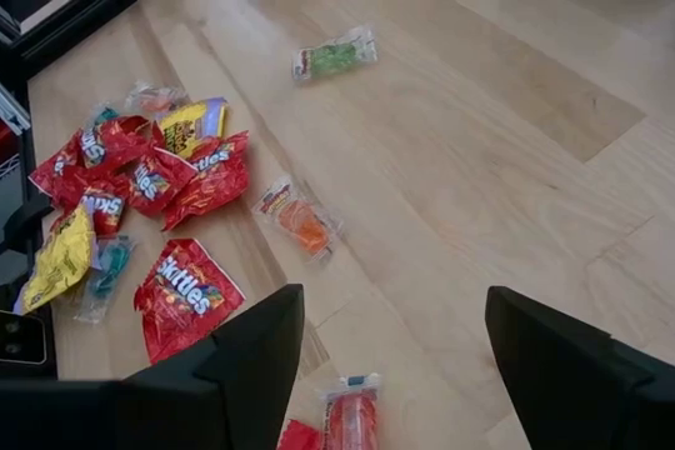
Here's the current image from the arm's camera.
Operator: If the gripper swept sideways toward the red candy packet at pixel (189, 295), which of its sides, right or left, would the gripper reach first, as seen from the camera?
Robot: right
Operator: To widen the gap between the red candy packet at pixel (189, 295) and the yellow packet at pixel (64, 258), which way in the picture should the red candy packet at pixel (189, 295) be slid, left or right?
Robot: right
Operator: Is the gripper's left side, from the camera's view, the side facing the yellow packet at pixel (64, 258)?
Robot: yes
